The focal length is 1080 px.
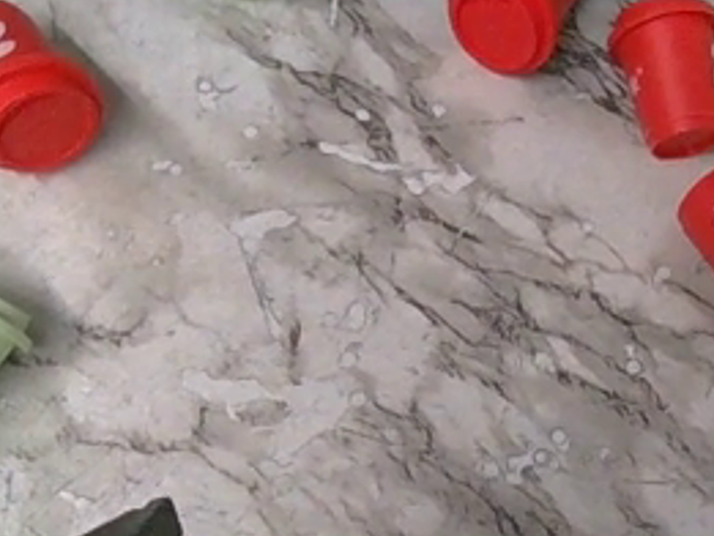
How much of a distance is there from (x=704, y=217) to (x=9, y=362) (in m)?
0.196

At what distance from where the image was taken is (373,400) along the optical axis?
0.296 m

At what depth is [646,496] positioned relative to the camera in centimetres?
28.6

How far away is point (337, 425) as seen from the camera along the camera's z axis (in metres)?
0.292

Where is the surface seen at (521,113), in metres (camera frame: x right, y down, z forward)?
(0.053, -0.049, 0.346)

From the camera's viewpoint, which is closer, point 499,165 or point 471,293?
point 471,293

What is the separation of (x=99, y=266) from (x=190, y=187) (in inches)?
1.38

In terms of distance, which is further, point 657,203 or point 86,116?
point 657,203

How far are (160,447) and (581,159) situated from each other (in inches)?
6.10

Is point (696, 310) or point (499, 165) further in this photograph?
point (499, 165)

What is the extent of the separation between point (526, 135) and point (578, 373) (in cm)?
8.2

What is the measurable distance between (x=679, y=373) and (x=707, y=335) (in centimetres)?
1.6

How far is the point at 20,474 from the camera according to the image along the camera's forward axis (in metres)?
0.282

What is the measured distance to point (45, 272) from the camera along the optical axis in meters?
0.309

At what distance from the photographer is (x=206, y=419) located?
291 mm

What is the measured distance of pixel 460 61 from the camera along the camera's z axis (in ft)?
1.159

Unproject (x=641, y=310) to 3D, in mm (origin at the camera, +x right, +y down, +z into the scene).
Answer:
(85, 12, 314)

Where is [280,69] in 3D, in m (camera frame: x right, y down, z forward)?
(-0.022, -0.060, 0.347)

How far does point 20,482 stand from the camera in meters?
0.281

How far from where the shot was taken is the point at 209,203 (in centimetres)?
32.3

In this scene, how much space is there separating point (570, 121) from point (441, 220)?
0.188 ft
